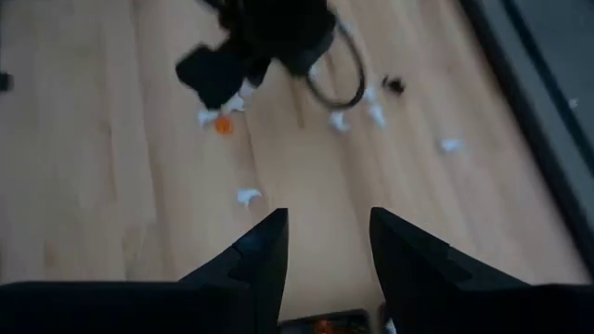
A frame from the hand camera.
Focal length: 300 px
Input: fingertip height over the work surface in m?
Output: 0.285
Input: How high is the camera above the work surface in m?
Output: 0.394
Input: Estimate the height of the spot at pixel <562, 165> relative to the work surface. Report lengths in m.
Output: 0.015
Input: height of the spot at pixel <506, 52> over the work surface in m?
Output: 0.016
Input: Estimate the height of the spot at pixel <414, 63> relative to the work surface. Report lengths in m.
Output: 0.000
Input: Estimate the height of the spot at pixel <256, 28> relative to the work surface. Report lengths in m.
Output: 0.214
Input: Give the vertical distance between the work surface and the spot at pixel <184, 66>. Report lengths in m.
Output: 0.134
